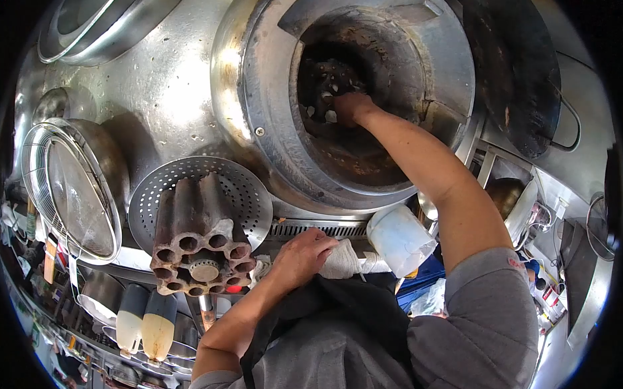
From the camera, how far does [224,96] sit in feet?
0.757

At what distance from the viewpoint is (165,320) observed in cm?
32.5

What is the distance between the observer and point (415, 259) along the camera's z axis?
0.521 metres

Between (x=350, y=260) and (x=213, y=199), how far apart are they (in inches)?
14.20

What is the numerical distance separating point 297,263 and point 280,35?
1.094 ft

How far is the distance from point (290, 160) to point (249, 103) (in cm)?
9.6

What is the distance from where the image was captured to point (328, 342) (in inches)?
7.45

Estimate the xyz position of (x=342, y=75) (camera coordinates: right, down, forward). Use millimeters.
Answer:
(92, -355, 530)

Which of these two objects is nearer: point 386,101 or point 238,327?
point 238,327

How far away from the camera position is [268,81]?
8.29 inches

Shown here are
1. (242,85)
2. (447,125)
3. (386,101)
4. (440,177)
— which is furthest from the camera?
(386,101)

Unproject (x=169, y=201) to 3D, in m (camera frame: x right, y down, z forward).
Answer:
(-0.210, 0.010, 0.251)

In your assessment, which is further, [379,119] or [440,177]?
[379,119]

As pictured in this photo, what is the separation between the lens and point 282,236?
49.5 centimetres

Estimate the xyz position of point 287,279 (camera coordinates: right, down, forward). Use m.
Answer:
(-0.041, 0.143, 0.321)

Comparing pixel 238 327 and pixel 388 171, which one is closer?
pixel 238 327

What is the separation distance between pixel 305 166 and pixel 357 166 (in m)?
0.142

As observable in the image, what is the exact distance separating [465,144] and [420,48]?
0.339 meters

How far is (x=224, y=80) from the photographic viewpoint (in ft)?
0.709

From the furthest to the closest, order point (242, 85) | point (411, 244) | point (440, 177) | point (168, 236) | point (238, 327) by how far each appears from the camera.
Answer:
point (411, 244)
point (238, 327)
point (440, 177)
point (242, 85)
point (168, 236)

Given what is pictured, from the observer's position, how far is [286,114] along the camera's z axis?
0.228 meters

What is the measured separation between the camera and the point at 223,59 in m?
0.202

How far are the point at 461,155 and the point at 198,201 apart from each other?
2.219ft
